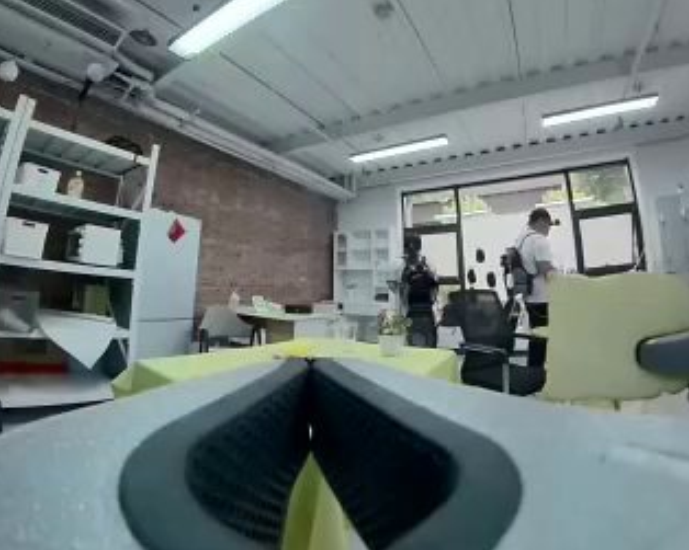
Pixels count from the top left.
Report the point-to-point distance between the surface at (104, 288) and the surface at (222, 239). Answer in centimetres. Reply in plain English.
Close to 163 centimeters.

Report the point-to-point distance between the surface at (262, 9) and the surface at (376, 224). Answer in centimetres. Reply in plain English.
Close to 414 centimeters.

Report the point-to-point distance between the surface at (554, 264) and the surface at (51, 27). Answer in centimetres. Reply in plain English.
Close to 437 centimeters.

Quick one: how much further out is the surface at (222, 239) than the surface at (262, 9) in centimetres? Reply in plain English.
Looks like 220 centimeters.

